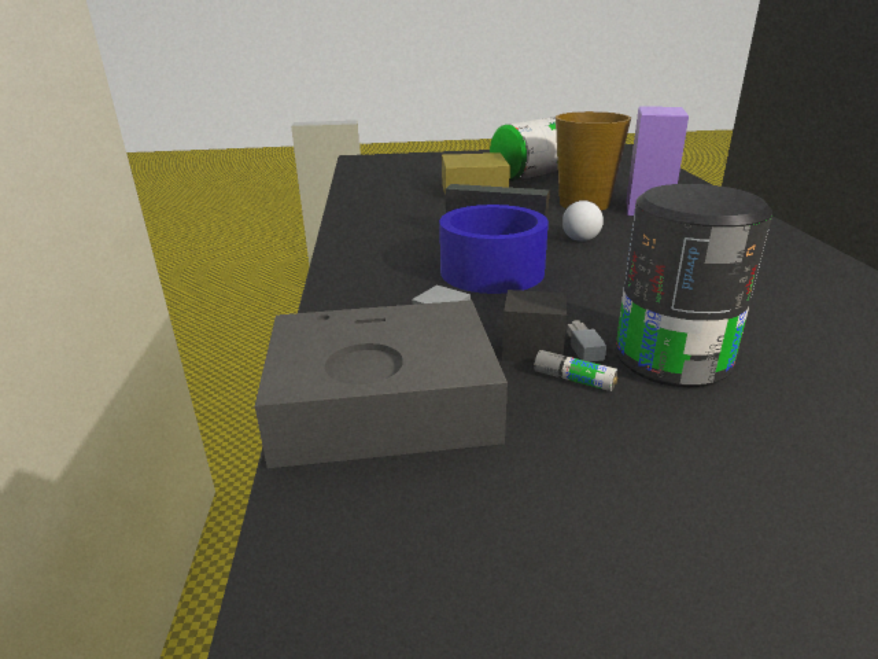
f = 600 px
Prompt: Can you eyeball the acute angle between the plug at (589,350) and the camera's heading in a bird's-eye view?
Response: 8°

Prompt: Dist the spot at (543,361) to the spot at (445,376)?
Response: 0.092m

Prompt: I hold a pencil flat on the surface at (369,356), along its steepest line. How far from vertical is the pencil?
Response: 88°

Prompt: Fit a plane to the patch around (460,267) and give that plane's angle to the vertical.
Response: 0°

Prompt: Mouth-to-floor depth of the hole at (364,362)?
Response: 0.004m

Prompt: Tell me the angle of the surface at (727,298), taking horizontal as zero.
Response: 90°

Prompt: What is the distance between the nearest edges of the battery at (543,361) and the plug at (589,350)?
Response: 0.015m

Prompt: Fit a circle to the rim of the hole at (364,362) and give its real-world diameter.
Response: 0.043m

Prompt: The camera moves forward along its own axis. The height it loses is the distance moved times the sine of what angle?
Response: 28°

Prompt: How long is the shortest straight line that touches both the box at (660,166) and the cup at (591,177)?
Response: 0.007m

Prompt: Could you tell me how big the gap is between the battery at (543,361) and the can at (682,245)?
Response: 0.016m

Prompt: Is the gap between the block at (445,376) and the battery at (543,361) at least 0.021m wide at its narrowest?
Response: yes

